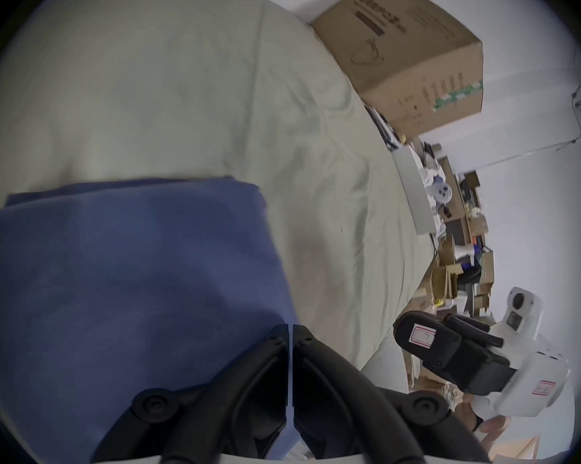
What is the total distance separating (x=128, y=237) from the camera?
8.4 cm

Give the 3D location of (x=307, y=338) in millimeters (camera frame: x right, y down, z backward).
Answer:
(8, 53, -86)

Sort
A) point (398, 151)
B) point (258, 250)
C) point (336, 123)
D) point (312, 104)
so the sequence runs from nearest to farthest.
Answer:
point (258, 250), point (312, 104), point (336, 123), point (398, 151)

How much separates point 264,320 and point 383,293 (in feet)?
0.703

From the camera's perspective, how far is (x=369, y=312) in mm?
227

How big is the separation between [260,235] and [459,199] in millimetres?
1663

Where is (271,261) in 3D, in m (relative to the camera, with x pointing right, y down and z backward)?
(-0.015, 0.022, -0.145)

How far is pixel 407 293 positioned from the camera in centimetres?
34.9

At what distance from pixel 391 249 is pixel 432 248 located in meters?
0.498

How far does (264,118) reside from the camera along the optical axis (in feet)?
0.582

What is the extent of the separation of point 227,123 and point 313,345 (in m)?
0.174

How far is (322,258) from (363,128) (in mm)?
355

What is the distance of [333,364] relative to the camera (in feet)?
0.208

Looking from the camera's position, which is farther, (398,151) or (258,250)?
(398,151)

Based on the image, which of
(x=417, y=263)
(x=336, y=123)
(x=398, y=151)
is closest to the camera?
(x=336, y=123)

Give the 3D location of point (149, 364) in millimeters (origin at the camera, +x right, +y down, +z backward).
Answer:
(-79, 73, -72)

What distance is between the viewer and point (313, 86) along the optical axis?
27.8 cm

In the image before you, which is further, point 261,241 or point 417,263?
point 417,263

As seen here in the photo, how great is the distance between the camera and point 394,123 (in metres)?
0.661

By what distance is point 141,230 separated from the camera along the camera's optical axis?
0.293 feet

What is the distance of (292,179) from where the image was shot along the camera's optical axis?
0.601ft

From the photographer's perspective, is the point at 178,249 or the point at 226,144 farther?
the point at 226,144

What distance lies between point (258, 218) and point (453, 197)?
165.5cm
